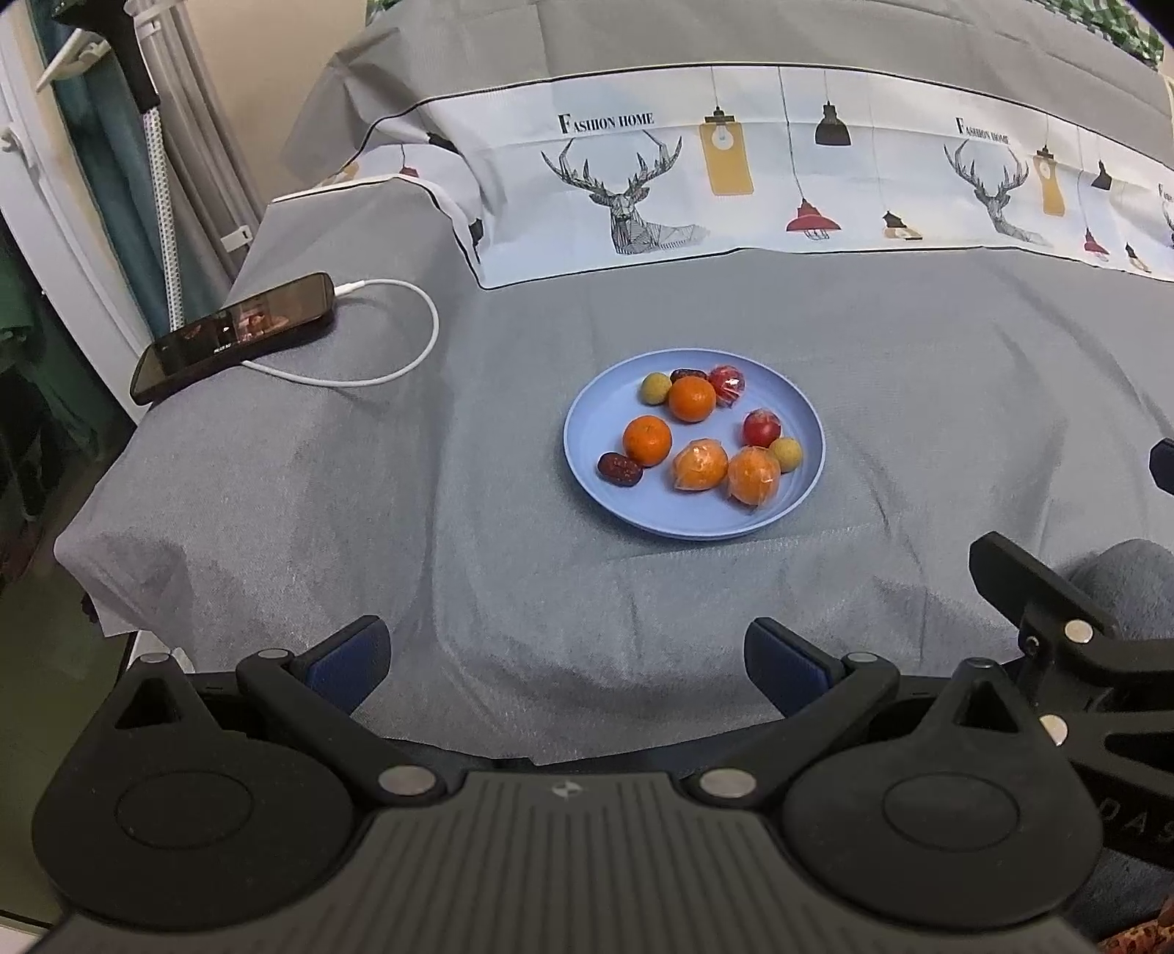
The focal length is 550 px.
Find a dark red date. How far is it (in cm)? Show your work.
Position in the image: (619, 468)
Endpoints: (598, 460), (640, 479)
Size in pixels = sqrt((640 - 598)**2 + (479 - 460)**2) = 46 px
Physical size ~ 3.3 cm
Depth = focal length * physical size / size in pixels = 550 * 3.3 / 46 = 39.5 cm
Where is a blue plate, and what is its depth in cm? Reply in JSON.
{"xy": [804, 481], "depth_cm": 37.5}
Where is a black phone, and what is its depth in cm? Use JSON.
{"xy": [234, 335], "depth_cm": 31.6}
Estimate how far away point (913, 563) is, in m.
0.323
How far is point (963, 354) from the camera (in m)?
0.448
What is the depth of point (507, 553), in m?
0.387
